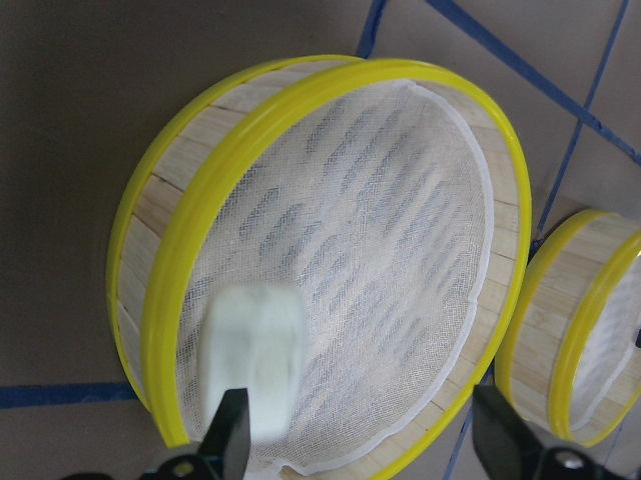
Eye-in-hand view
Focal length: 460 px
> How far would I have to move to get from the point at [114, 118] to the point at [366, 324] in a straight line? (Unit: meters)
That's roughly 0.164 metres.
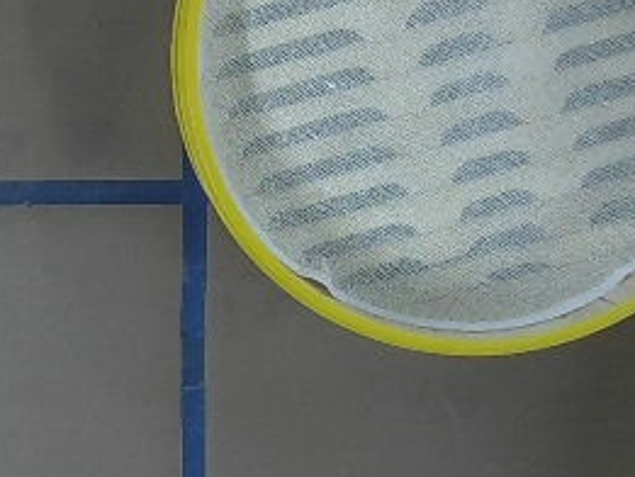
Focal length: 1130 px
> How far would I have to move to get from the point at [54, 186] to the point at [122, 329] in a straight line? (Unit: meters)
That's roughly 0.067 metres.
